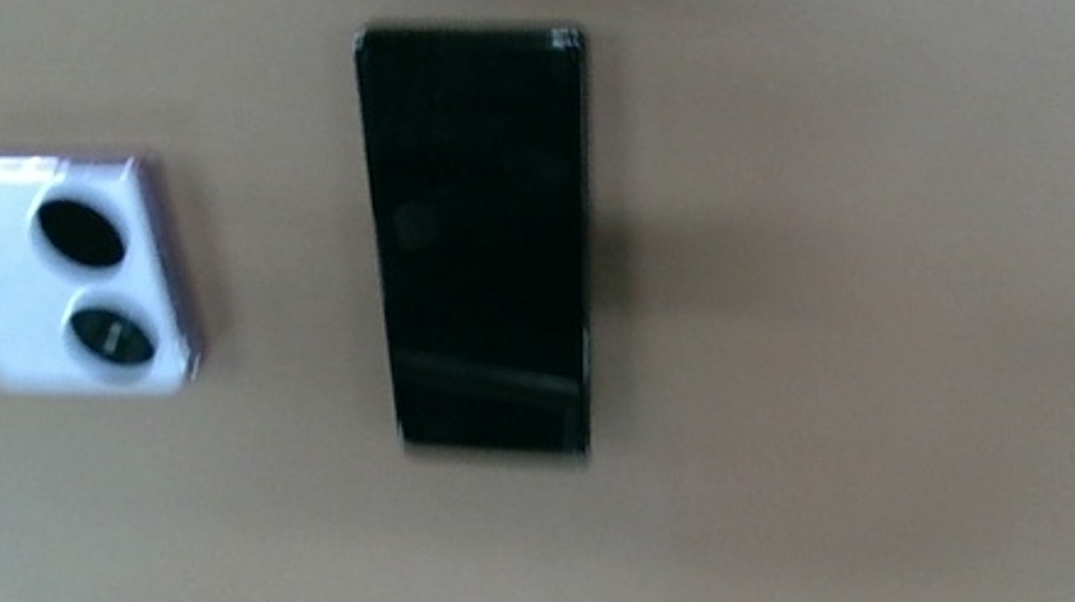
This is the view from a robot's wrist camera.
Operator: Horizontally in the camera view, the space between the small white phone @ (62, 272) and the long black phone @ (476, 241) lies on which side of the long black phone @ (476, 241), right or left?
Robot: left
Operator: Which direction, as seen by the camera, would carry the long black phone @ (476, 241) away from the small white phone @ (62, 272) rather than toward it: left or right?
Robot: right
